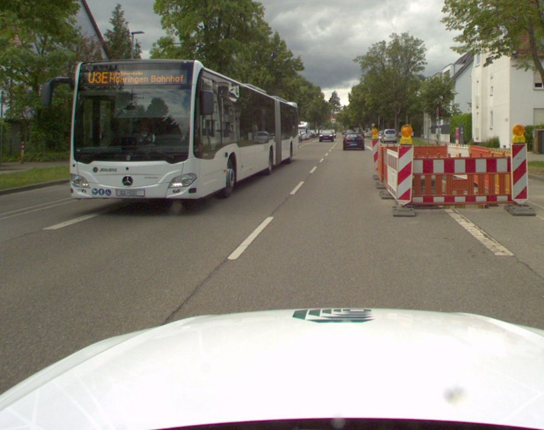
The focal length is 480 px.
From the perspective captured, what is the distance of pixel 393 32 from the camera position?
64.0m

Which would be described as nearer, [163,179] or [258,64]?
[163,179]

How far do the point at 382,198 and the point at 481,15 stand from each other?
29.6 feet

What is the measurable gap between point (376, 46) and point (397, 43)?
4046 millimetres

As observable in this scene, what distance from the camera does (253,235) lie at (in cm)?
764

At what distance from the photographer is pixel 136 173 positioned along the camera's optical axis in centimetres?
983

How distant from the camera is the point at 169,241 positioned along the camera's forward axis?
7.30 meters

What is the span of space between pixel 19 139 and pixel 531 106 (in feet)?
103

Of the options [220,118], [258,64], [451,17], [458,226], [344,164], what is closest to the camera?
[458,226]

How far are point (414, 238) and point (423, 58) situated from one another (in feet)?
209

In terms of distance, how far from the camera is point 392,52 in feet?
204

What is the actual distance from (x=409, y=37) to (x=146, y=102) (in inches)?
2561

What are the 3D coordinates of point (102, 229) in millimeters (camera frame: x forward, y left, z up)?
(8383, 2694, -175)

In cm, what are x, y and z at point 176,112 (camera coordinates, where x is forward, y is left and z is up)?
(987, 190, 207)

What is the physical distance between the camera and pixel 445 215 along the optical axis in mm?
8624

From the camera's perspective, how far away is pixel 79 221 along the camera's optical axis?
359 inches

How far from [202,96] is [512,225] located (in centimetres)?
616

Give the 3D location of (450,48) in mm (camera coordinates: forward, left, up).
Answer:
(16522, -6645, 6008)

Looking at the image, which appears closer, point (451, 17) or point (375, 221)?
point (375, 221)

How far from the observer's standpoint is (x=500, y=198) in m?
8.86

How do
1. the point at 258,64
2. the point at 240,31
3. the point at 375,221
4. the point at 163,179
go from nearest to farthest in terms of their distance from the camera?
1. the point at 375,221
2. the point at 163,179
3. the point at 240,31
4. the point at 258,64

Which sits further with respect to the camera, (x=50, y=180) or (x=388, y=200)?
(x=50, y=180)

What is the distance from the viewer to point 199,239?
7426 millimetres
